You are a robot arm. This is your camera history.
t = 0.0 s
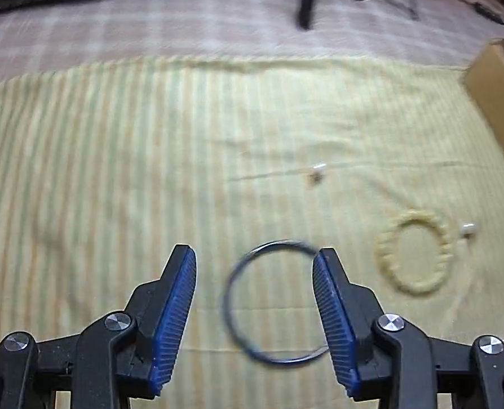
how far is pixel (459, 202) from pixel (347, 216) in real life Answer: ~11 cm
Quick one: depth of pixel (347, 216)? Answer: ~22 cm
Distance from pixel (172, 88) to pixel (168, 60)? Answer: ~3 cm
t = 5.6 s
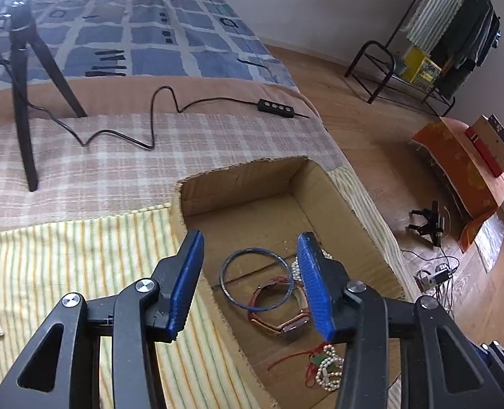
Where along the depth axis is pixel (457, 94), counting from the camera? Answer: ~193 cm
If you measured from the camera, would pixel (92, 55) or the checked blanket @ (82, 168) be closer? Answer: The checked blanket @ (82, 168)
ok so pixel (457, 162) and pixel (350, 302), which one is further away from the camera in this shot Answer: Pixel (457, 162)
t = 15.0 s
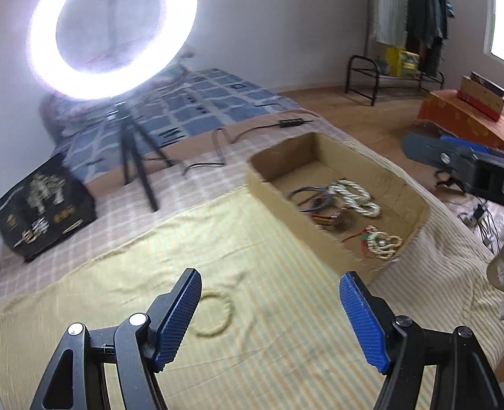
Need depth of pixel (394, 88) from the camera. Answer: ~200 cm
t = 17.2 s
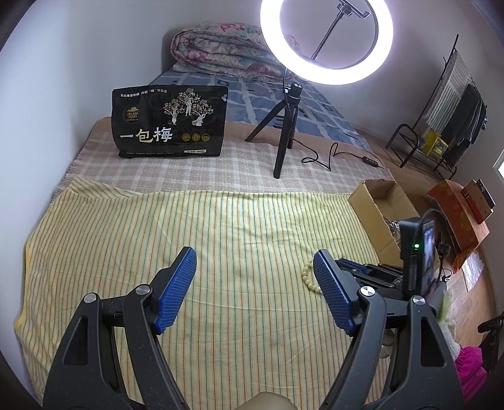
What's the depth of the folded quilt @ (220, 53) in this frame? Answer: ~79 cm
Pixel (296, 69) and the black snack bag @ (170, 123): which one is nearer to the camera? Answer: Pixel (296, 69)
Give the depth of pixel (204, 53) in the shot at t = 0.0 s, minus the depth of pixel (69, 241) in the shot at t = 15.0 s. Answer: -10 cm
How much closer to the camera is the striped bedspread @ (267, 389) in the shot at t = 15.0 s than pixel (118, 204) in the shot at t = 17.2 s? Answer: 9 cm
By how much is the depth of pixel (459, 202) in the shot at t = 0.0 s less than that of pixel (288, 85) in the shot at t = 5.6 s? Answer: 31 cm
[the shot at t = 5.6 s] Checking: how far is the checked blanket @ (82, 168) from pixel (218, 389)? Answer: ~27 cm
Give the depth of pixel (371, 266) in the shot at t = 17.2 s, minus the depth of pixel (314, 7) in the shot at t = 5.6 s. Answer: -104 cm
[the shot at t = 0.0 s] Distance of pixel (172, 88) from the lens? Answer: ~23 cm
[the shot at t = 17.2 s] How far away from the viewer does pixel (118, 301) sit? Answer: ~7 cm
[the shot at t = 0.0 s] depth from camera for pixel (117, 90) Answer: ~22 cm
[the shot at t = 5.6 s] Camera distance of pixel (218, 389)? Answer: ~18 cm
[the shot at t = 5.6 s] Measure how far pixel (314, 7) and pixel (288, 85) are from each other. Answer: ~128 cm
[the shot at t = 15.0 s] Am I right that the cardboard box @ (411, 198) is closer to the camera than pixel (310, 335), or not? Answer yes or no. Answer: No
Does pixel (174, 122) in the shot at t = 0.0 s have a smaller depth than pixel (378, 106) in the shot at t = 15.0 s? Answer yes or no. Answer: Yes
